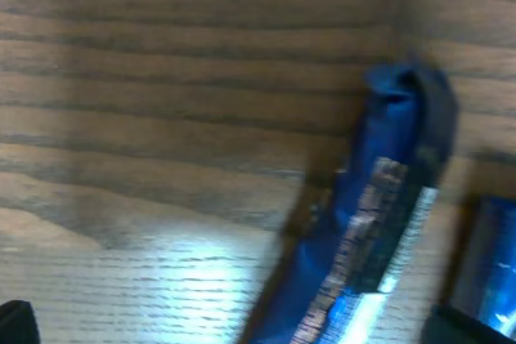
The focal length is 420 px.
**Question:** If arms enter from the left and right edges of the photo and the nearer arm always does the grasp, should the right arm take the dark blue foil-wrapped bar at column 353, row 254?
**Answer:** yes

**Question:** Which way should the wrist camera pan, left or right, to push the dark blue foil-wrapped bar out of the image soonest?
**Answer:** left

